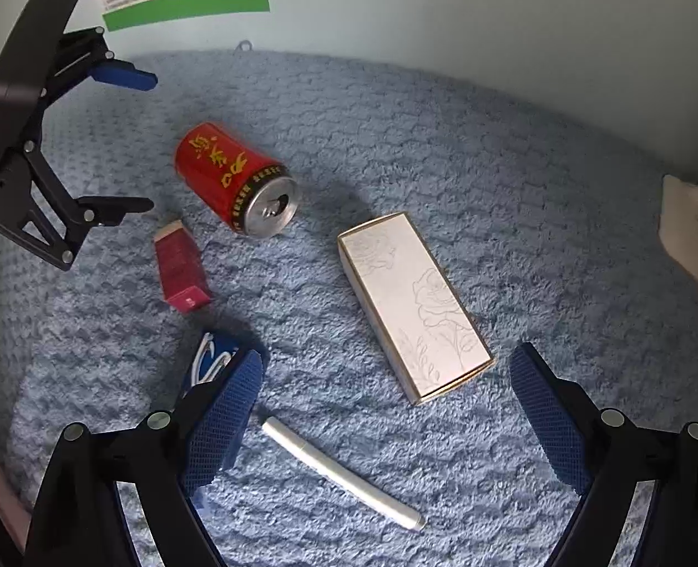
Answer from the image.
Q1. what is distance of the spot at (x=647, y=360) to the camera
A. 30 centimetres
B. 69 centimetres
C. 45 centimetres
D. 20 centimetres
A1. D

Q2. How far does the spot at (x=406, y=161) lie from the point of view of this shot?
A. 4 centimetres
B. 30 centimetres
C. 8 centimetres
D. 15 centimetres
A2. B

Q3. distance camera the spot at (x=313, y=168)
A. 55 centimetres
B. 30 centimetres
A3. B

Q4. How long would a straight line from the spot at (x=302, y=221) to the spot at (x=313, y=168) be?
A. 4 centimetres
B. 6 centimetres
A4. B

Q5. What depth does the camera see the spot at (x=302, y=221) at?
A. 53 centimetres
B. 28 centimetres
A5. B

